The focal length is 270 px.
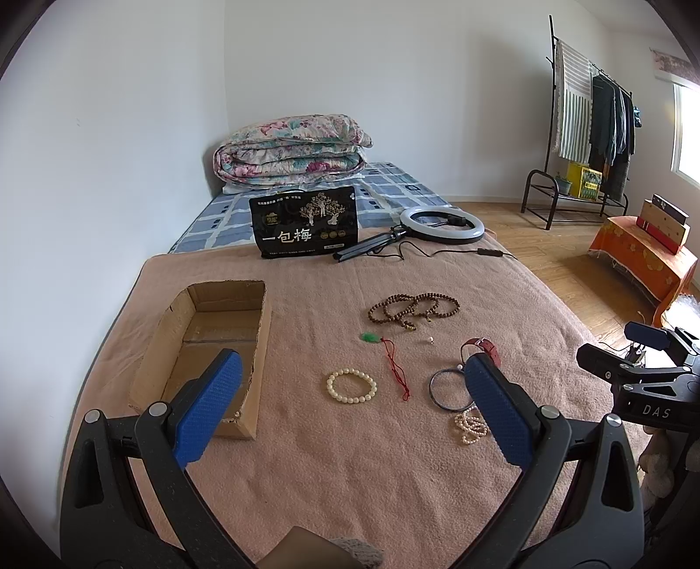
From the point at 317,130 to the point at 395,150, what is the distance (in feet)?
2.488

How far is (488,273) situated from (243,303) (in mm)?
507

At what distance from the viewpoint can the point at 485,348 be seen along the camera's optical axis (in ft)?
1.037

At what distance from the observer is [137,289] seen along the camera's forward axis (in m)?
0.505

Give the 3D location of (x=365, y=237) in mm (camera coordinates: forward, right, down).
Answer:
(686, 38, -100)

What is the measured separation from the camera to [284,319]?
449 millimetres

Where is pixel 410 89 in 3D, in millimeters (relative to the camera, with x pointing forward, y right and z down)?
(1423, 385, -1208)

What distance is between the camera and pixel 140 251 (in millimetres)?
569

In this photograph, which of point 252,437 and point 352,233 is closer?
point 252,437

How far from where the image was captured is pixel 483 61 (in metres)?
1.313

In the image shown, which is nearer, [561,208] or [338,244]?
[338,244]

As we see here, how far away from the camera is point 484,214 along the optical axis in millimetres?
1716

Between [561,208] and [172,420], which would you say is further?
[561,208]

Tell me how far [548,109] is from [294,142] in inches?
85.44

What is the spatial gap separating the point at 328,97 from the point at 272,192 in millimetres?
802

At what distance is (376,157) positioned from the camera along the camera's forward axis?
1655 millimetres

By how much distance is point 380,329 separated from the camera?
0.426 metres
